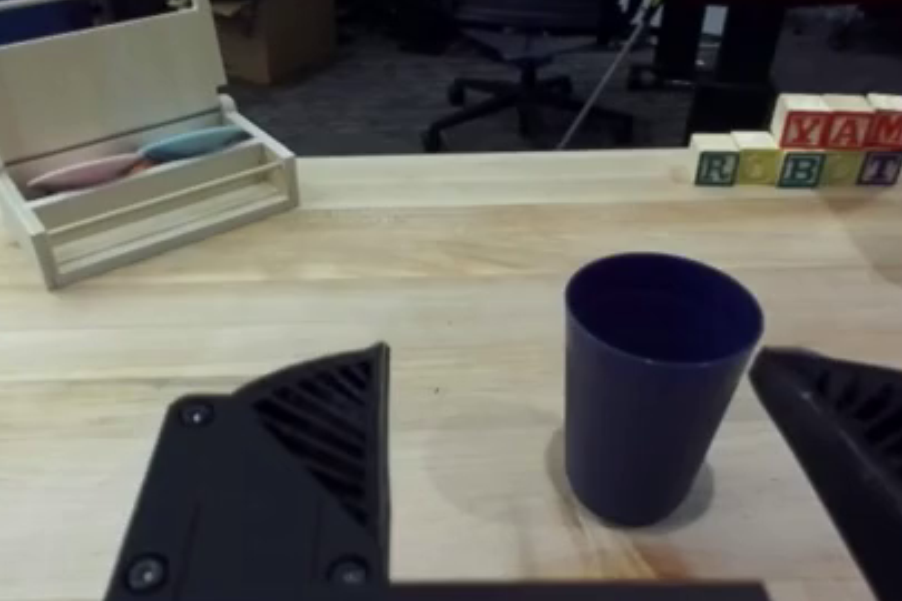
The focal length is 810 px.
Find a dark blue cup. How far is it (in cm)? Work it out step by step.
Pixel: (664, 317)
Edges: (664, 254), (664, 517)
Size in pixels = 517 - 254 = 263 px
Real size: about 11.2 cm
Distance from the camera = focal length * real size / size in pixels = 810 * 11.2 / 263 = 34.5 cm
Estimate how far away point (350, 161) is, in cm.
66.5
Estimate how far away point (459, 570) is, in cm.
34.2
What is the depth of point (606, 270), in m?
0.34
